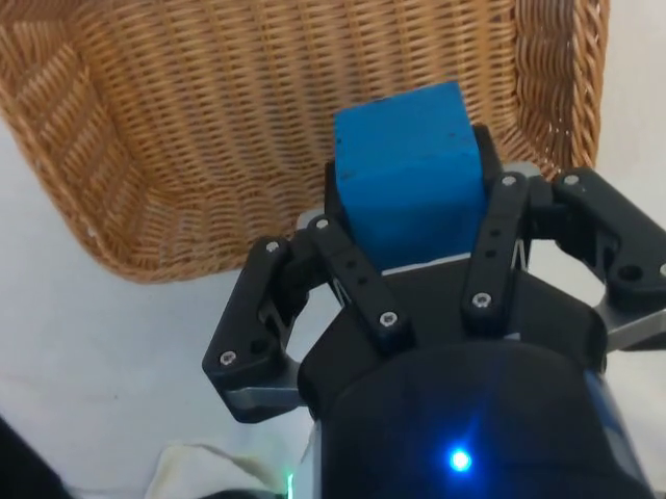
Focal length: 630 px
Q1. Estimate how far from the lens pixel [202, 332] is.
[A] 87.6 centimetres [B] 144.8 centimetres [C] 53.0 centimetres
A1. C

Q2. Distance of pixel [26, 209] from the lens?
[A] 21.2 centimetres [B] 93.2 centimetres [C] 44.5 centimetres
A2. C

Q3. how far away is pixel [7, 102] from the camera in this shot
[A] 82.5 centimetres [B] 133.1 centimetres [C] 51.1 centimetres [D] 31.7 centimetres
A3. D

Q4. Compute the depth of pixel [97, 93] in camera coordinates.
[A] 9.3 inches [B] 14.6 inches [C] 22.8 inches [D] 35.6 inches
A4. B

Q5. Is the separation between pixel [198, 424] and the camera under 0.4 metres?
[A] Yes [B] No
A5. B

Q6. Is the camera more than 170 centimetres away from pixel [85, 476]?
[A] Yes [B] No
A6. B

